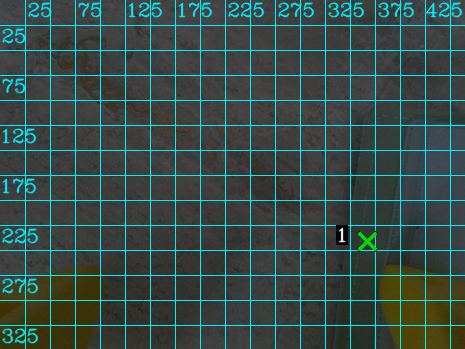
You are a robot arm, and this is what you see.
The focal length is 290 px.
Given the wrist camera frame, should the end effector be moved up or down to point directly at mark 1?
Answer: up
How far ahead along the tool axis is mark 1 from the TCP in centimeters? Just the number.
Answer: 0.6
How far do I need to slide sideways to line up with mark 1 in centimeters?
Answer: 4.1 right
